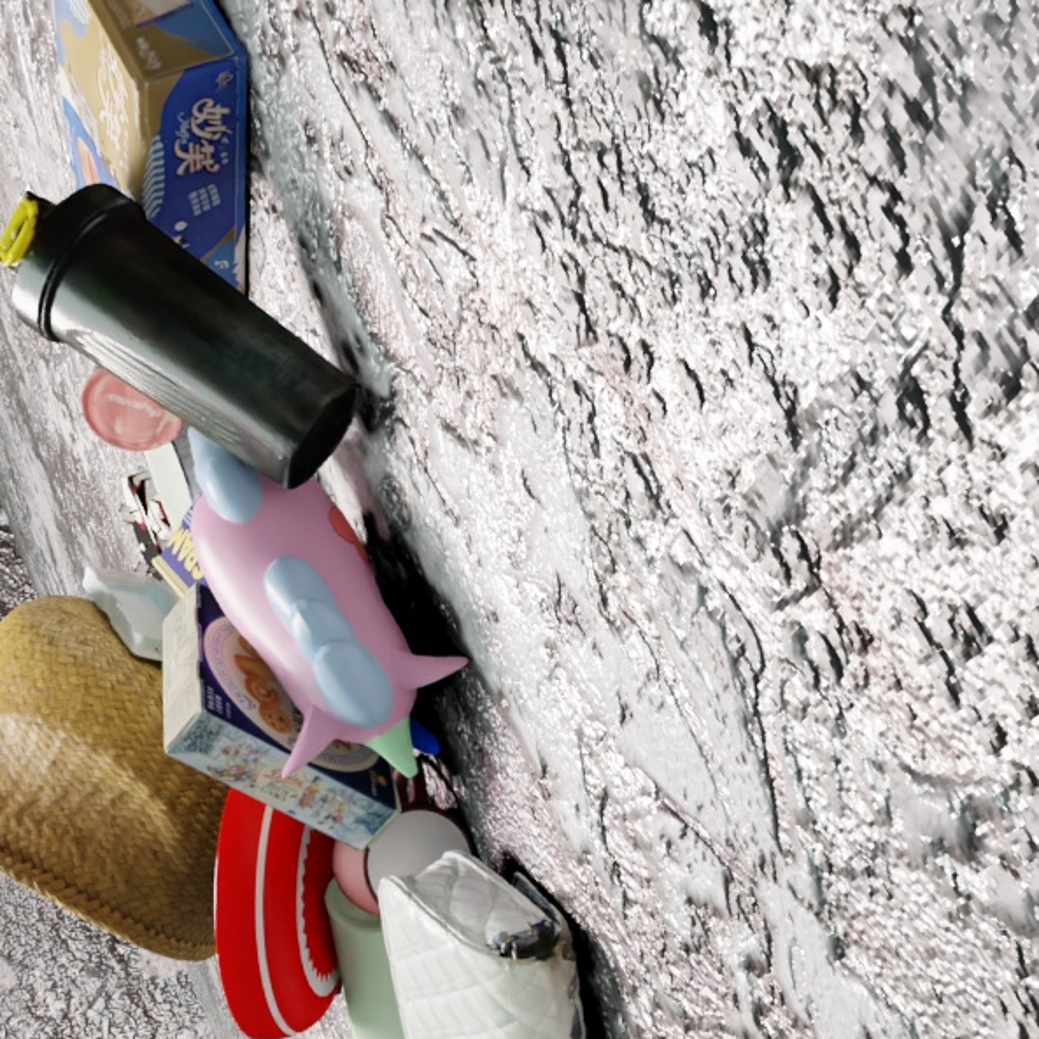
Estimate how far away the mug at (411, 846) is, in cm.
102.3
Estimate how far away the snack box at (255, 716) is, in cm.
99.2
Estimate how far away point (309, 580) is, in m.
0.877
